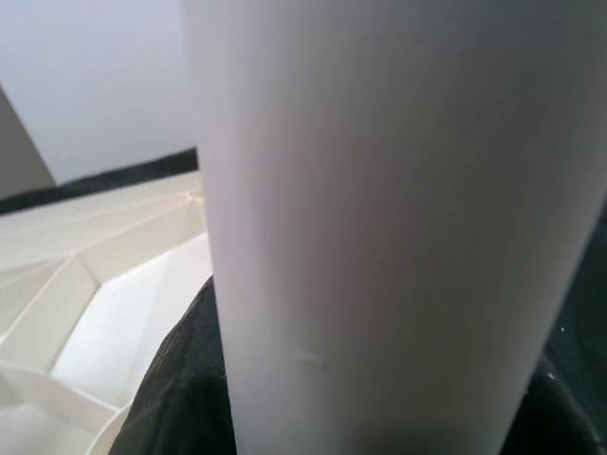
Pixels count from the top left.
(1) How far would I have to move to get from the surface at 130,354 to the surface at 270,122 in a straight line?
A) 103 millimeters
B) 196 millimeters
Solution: B
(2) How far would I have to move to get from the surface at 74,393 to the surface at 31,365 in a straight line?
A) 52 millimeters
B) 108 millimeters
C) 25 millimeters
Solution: A
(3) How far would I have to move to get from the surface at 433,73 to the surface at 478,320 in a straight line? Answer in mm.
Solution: 31 millimeters
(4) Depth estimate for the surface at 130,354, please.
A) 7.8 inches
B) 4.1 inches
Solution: A
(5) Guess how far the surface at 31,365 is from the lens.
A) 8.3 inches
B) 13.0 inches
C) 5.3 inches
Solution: A
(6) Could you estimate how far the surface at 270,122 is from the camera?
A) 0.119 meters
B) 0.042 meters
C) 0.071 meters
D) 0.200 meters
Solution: B
